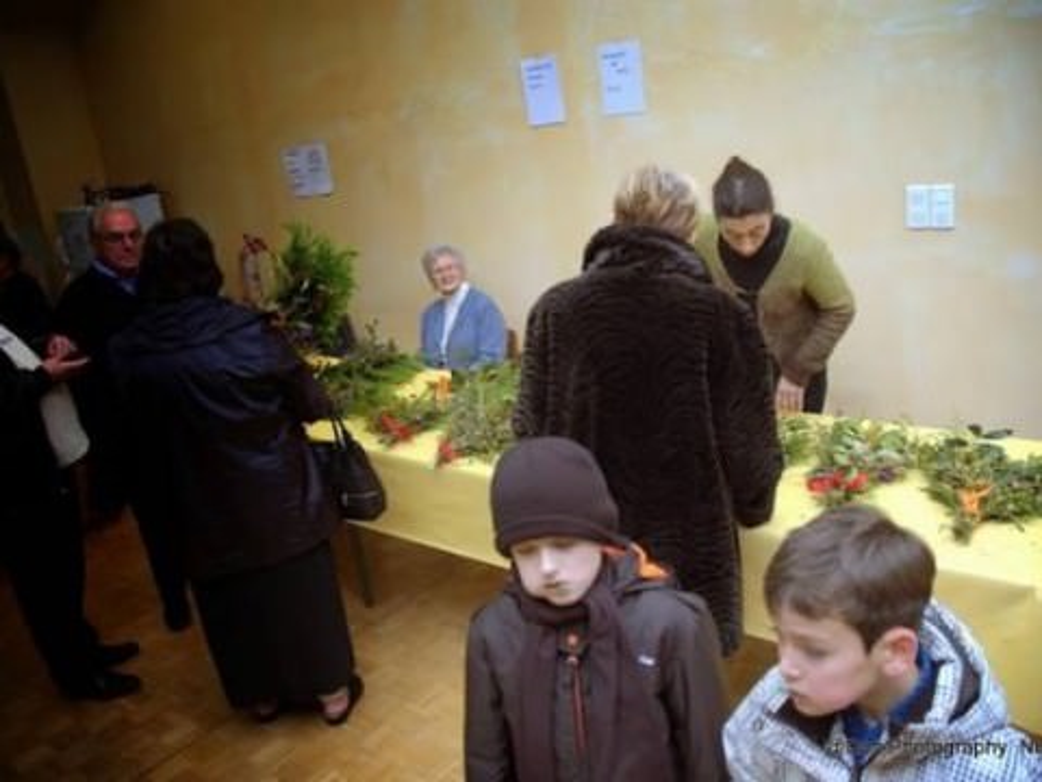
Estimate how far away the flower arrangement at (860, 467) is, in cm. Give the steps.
Opposite edges: (814, 462), (915, 462)
True span: about 24.5 cm
Span in pixels = 915 - 814 = 101 px
Focal length: about 920 px
Distance = focal length * true span / span in pixels = 920 * 24.5 / 101 = 223.2 cm
